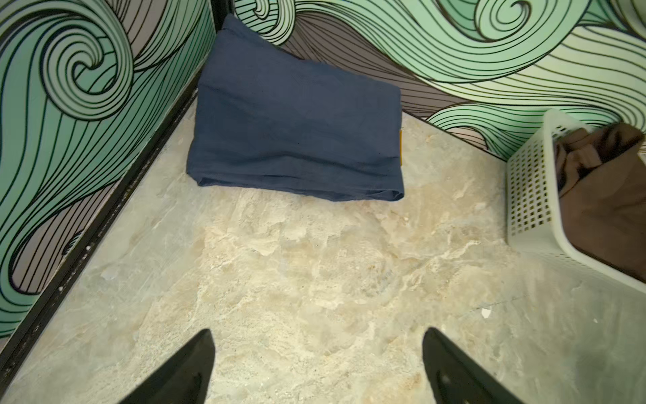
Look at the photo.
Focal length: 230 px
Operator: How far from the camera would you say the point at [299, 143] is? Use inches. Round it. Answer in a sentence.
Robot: The camera is separated from the point at [299, 143] by 14 in.
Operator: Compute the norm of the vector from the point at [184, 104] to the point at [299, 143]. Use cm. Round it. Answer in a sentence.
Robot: The actual distance between the point at [184, 104] and the point at [299, 143] is close to 23 cm.
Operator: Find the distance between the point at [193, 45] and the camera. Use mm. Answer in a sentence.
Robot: The point at [193, 45] lies at roughly 389 mm from the camera.
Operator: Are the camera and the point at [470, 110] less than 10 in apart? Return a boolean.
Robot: false
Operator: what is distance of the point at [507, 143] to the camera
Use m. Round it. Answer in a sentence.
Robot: The distance from the camera to the point at [507, 143] is 0.48 m.
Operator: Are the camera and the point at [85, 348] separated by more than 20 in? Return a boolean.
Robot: false
